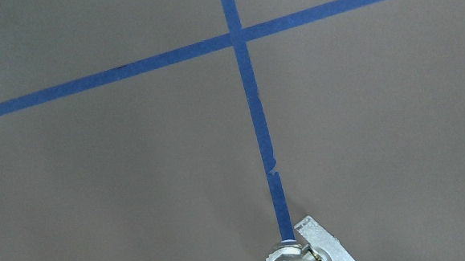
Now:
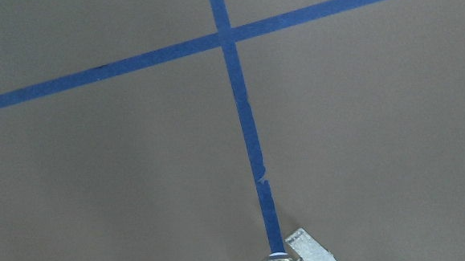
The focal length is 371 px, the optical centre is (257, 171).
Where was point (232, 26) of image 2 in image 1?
[243, 26]
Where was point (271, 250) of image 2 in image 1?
[282, 237]
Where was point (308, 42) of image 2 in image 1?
[315, 40]
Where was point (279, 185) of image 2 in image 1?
[288, 177]
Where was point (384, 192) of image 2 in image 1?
[388, 182]
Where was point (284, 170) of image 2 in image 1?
[294, 162]
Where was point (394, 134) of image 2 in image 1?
[398, 127]
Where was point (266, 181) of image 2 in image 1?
[276, 173]
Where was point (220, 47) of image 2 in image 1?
[232, 47]
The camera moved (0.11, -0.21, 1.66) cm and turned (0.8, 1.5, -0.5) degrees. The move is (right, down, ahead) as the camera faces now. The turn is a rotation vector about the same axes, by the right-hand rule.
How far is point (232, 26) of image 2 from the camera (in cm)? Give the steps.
Same point in image 1: (243, 26)
Lens distortion: small
Corrected for the turn = (243, 26) rotated by (-0.8, -1.5, 0.5) degrees = (235, 32)
Parallax in y = 32 - 26 = 6 px, too small to triangulate
Depth ≈ 26.4 cm
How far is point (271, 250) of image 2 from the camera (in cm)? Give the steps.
Same point in image 1: (282, 237)
Lens distortion: small
Corrected for the turn = (282, 237) rotated by (-0.8, -1.5, 0.5) degrees = (272, 242)
Parallax in y = 242 - 250 = -8 px, too small to triangulate
Depth ≈ 26.8 cm
